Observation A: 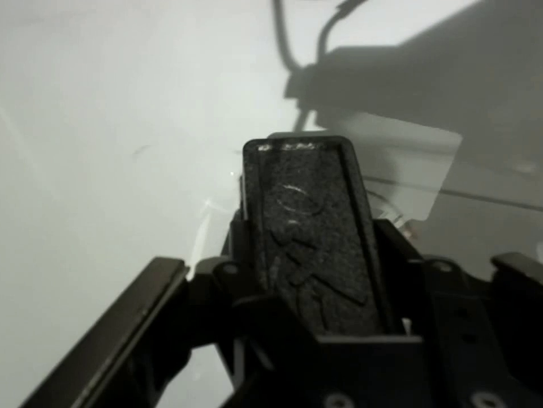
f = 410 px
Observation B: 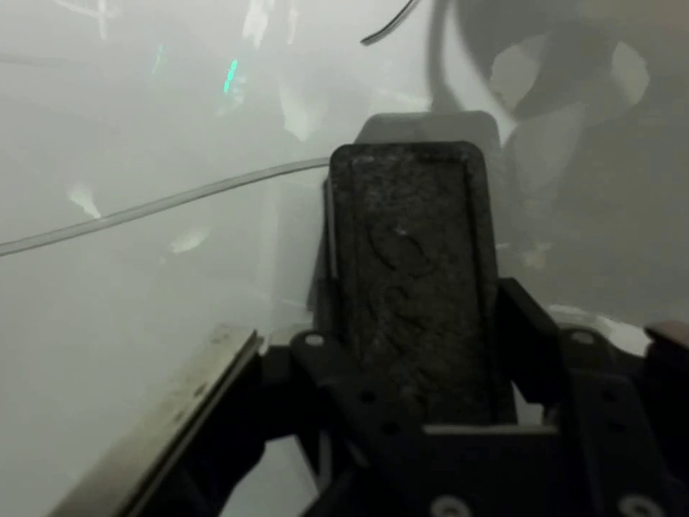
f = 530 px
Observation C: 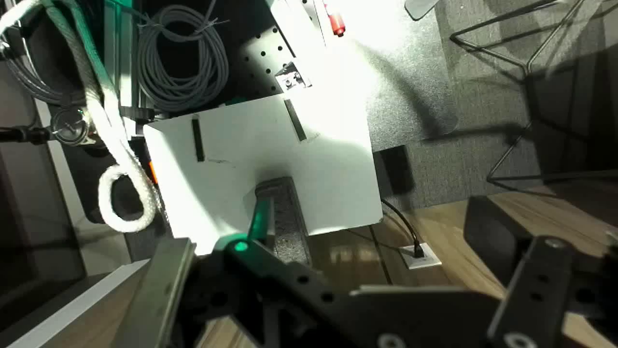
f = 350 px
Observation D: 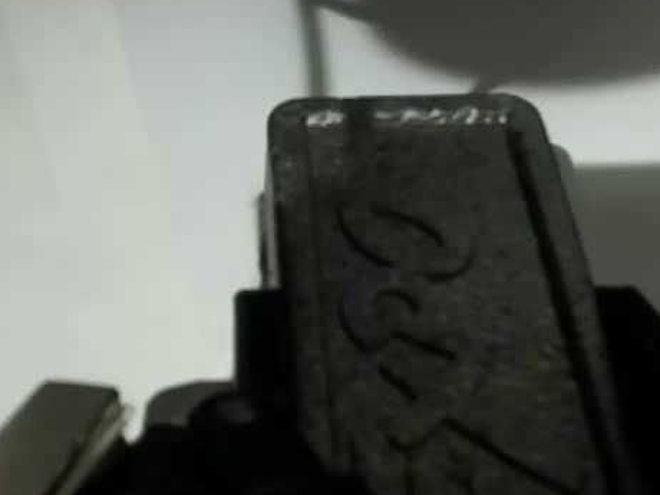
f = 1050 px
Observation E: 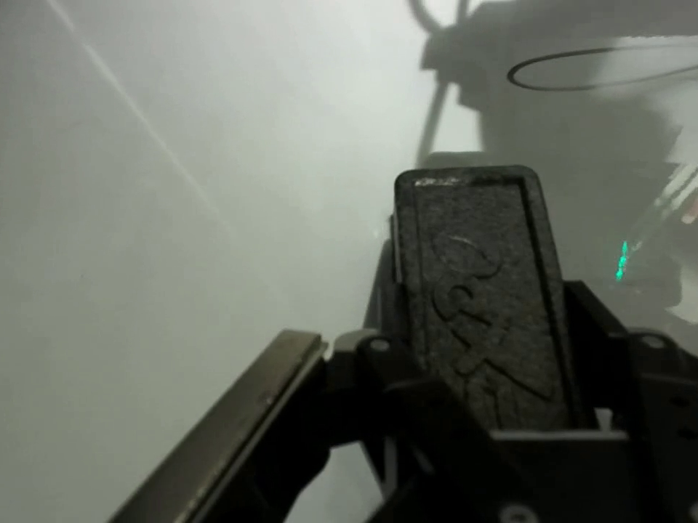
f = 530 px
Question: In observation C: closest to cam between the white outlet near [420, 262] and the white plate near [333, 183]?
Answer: The white plate.

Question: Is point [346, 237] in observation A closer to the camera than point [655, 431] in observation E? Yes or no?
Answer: No.

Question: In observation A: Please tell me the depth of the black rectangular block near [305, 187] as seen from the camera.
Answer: Around 16.5 centimetres.

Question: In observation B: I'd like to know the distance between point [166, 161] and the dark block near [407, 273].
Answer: Around 10.4 centimetres.

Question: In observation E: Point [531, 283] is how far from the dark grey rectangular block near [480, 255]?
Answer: Around 1.7 centimetres.

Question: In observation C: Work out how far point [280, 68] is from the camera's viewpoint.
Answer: Around 50.6 centimetres.

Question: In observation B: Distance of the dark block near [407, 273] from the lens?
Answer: Around 15.5 centimetres.

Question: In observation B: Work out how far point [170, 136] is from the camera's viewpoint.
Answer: Around 19.9 centimetres.

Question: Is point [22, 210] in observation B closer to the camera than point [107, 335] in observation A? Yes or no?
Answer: No.

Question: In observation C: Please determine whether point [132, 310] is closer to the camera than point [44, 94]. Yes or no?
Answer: Yes.

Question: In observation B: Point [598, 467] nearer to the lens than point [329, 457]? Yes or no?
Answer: Yes.

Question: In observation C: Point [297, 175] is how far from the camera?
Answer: Around 48.0 centimetres.

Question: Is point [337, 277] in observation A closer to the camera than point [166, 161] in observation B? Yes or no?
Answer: Yes.

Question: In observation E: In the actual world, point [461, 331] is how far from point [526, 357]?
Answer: Around 1.9 centimetres.

